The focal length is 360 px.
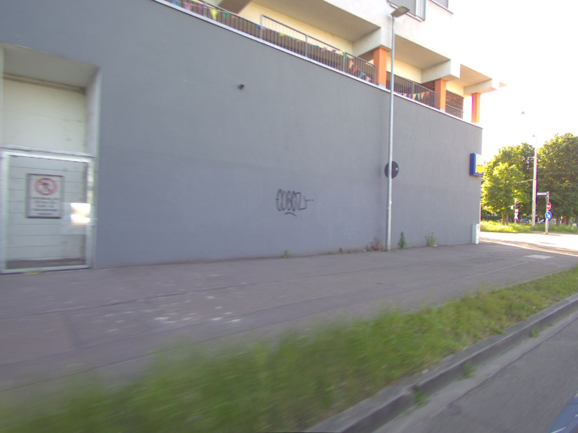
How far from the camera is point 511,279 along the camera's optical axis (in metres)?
7.47

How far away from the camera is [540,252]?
1315 centimetres

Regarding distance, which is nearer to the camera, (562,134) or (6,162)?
(6,162)

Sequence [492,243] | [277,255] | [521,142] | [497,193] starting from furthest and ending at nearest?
1. [521,142]
2. [497,193]
3. [492,243]
4. [277,255]

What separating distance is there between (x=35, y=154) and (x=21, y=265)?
2.03 metres

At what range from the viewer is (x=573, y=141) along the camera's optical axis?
47435 millimetres

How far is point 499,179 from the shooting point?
4608cm

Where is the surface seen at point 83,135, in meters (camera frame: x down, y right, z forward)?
(-1.87, -4.91, 8.77)

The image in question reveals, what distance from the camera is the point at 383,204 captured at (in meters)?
12.7

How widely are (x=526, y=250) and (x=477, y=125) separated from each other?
265 inches

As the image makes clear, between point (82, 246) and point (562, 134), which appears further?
point (562, 134)

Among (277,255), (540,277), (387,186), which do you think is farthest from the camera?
(387,186)

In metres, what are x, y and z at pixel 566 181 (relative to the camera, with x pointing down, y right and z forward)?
(-4.42, 36.93, 46.16)

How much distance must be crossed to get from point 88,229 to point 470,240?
15.9 m

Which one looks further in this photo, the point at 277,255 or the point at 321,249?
the point at 321,249

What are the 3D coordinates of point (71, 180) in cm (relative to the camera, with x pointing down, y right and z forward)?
(-81, -505, 856)

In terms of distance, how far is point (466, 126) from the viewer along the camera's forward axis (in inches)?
640

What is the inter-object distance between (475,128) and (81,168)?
641 inches

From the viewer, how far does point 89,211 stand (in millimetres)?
7347

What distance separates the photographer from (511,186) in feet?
147

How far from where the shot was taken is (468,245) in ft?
47.8

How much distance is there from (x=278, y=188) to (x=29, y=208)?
18.9 ft

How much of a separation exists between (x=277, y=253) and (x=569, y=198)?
5321cm
